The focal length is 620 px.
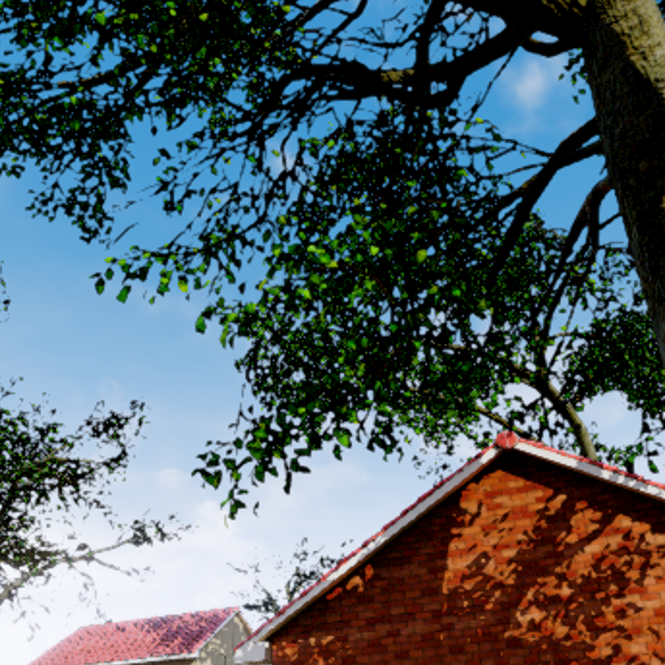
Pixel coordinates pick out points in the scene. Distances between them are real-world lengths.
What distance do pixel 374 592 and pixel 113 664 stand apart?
3839cm

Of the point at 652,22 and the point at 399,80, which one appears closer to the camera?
the point at 652,22

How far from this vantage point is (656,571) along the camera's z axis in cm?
991

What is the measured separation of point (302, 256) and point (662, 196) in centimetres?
700

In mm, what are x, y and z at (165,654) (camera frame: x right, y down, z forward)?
(-10623, 21178, 41207)

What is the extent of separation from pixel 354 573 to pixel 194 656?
3431cm

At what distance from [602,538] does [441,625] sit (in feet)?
10.7

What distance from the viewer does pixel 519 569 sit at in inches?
423

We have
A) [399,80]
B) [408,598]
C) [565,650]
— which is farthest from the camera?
[408,598]

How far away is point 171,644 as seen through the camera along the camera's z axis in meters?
42.5

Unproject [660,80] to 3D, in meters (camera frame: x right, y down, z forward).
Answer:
(1.25, -0.95, 2.26)

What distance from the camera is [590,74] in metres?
2.71

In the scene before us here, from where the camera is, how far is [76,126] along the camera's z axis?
682 cm

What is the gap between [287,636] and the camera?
461 inches

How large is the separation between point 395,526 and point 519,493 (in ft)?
8.03

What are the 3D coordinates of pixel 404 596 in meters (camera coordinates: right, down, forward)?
(1.41, 4.94, 11.27)

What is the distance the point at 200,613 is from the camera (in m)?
47.2

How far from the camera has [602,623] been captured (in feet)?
32.3

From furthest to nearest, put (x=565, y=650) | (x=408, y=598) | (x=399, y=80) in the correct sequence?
(x=408, y=598) > (x=565, y=650) > (x=399, y=80)

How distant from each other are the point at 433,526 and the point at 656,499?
4.09 m

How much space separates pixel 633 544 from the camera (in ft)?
33.6

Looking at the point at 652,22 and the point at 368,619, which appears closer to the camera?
the point at 652,22
